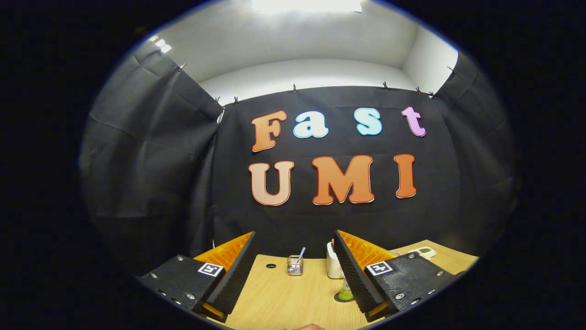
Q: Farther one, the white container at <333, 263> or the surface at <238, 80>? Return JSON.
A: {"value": "surface at <238, 80>"}
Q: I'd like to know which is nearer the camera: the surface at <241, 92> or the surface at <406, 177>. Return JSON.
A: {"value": "surface at <406, 177>"}
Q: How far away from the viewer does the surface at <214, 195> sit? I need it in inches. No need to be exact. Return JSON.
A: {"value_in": 37}
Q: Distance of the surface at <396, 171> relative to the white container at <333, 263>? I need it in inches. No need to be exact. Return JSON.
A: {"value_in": 27}
